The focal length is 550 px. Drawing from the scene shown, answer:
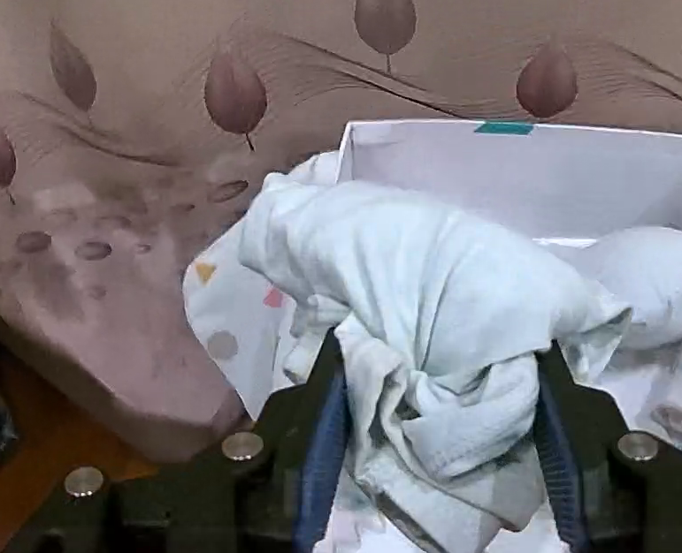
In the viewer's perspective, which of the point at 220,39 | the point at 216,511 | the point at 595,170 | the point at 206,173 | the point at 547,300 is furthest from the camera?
the point at 206,173

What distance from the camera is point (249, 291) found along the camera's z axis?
54.0 centimetres

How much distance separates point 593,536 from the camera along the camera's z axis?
0.206 feet

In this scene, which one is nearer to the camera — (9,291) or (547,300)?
(547,300)

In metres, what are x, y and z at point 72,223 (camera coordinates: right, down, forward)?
(-0.305, -0.049, 0.558)

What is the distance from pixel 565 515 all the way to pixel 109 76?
0.487m

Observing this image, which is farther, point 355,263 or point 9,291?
point 9,291

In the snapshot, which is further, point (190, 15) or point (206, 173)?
point (206, 173)

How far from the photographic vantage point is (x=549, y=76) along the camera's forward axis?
436mm

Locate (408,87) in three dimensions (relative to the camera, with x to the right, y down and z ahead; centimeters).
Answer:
(5.9, -17.3, 47.4)

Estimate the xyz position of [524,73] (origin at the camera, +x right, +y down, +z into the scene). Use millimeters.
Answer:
(161, -180, 440)

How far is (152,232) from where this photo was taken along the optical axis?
577 mm

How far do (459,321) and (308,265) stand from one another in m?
0.037

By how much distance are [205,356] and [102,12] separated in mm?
394

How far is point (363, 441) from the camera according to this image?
108 mm

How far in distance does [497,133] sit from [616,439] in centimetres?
30.8

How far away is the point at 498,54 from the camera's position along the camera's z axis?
0.426 metres

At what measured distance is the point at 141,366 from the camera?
2.073 ft

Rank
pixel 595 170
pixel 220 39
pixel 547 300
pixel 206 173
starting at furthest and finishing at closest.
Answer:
pixel 206 173 → pixel 220 39 → pixel 595 170 → pixel 547 300

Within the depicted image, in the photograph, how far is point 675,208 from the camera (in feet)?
1.237

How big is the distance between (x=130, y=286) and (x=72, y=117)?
213mm

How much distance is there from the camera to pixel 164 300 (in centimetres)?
61.4

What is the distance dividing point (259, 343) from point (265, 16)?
0.313 meters
